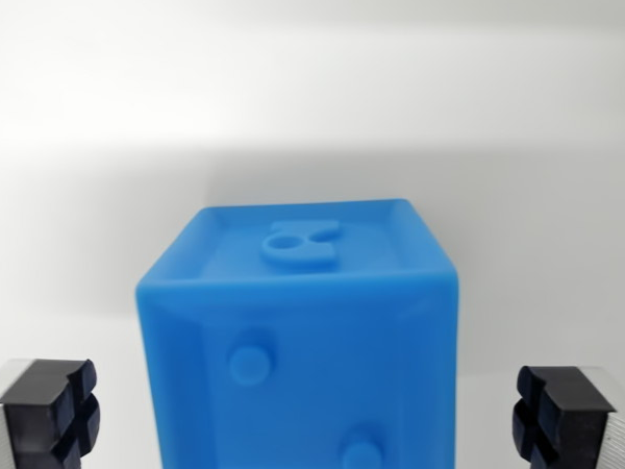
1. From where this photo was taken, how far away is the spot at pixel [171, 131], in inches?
5.2 inches
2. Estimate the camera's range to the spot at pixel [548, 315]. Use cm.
14.4 centimetres
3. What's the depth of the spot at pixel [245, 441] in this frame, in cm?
9.9 centimetres
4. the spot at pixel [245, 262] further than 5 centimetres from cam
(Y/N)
Y
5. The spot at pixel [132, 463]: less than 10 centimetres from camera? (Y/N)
N
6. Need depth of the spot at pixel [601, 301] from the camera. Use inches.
5.6 inches
